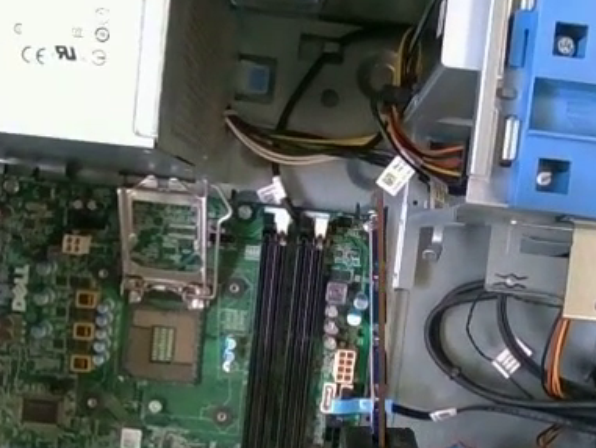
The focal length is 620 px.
(1) Identify whichever of the surface at <68, 55> and the surface at <32, 227> lies farther from the camera. Reply in plain English.
Solution: the surface at <32, 227>
(2) How far from the camera would you say the surface at <285, 3> is? Reply in plain English.
Solution: About 213 millimetres from the camera.
(3) Tell me how far into the scene the surface at <391, 437> sits, measured from the camera. Reply in plain English.
Solution: The camera is 155 millimetres from the surface at <391, 437>.
(4) Has the surface at <215, 176> got more than 140 millimetres of space between it and the camera? Write 1 for yes and 0 for no.
Solution: 1
(5) Please estimate how far the surface at <493, 436> lies from the surface at <68, 55>. Reply in plain English.
Solution: Just about 301 millimetres.
(6) Is distance camera to the surface at <493, 436> smaller than 520 millimetres? Write 1 for yes and 0 for no.
Solution: 1
